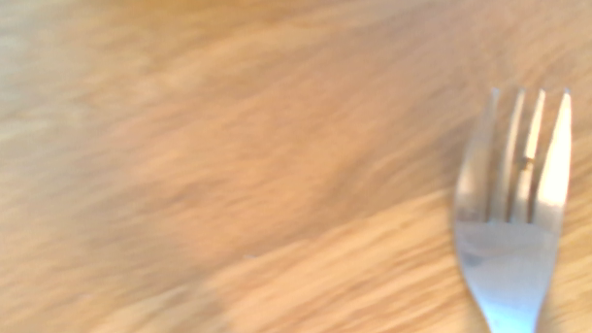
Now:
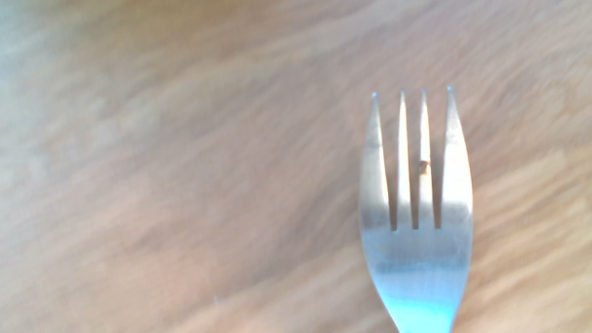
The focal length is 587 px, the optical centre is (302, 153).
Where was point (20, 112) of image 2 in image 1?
[66, 61]
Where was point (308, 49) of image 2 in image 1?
[354, 20]
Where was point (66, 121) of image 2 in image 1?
[111, 74]
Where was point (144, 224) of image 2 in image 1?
[182, 180]
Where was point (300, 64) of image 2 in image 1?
[345, 34]
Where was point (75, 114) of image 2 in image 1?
[120, 67]
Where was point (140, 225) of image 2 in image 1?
[178, 181]
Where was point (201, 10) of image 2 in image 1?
out of view
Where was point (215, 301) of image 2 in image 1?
[248, 260]
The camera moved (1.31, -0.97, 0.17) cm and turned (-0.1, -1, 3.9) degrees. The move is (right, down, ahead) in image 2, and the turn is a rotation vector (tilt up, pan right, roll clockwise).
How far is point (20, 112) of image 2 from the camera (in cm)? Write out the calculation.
Match in image 1: (66, 61)
Lens distortion: small
Corrected for the turn = (66, 61) rotated by (0.1, 1, -3.9) degrees = (72, 76)
Shift in x = 72 - 20 = 52 px
Pixels from centre = 72 - 302 = -230 px
Depth = (focal length * move right - pixels from centre * move ahead) / shift = (587 * 1.31 - (-230) * 0.17) / 52 = (768.97 - (-39.1)) / 52 = 808.07 / 52 = 15.5 cm
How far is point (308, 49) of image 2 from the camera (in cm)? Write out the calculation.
Match in image 1: (354, 20)
Lens distortion: small
Corrected for the turn = (354, 20) rotated by (0.1, 1, -3.9) degrees = (355, 15)
Shift in x = 355 - 308 = 47 px
Pixels from centre = 355 - 302 = 53 px
Depth = (focal length * move right - pixels from centre * move ahead) / shift = (587 * 1.31 - 53 * 0.17) / 47 = (768.97 - 9.01) / 47 = 759.96 / 47 = 16.2 cm
